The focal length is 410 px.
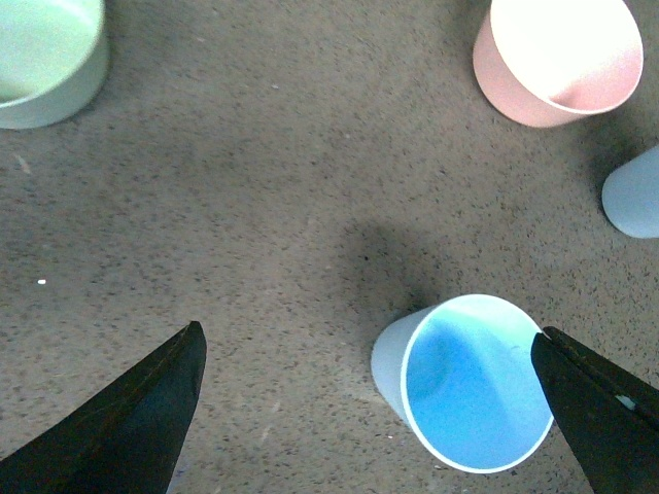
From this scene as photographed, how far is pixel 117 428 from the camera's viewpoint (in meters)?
0.07

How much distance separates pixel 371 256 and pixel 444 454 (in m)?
0.12

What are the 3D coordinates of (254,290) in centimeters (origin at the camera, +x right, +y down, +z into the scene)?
(-4.5, 2.3, 24.7)

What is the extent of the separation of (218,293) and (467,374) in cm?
15.2

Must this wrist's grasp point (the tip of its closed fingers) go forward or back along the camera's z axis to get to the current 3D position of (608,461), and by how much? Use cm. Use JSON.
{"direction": "back", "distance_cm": 2.4}

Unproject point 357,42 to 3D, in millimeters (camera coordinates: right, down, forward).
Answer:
(21, -156, 302)

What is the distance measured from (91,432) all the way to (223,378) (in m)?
0.17

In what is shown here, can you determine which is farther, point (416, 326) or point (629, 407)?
point (416, 326)

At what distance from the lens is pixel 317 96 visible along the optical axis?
28.6cm

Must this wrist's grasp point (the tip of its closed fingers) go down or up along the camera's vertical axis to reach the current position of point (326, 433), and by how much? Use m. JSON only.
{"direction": "down", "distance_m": 0.083}

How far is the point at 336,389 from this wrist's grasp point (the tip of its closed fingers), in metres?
0.15

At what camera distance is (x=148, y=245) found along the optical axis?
0.791 feet

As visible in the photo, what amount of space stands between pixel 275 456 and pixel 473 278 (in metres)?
0.17

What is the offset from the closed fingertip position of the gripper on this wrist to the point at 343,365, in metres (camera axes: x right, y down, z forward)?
(0.000, 0.046, 0.144)

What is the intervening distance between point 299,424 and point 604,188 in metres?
0.28

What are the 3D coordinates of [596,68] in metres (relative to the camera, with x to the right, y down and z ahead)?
(0.198, -0.137, 0.301)

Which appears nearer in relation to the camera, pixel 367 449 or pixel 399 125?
pixel 367 449

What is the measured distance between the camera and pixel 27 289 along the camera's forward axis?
223 mm

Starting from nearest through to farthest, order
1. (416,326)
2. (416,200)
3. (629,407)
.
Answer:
(629,407) < (416,326) < (416,200)

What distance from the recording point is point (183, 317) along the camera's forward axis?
23.6 cm

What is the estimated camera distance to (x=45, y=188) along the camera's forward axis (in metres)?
0.24

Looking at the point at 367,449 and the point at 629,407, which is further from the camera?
the point at 367,449

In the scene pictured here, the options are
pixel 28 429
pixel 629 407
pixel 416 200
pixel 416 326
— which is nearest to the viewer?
pixel 629 407

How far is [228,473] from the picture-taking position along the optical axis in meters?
0.22

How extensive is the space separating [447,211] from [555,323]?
0.11m

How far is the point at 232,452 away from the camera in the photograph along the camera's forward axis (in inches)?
8.86

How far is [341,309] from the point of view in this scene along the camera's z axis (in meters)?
0.25
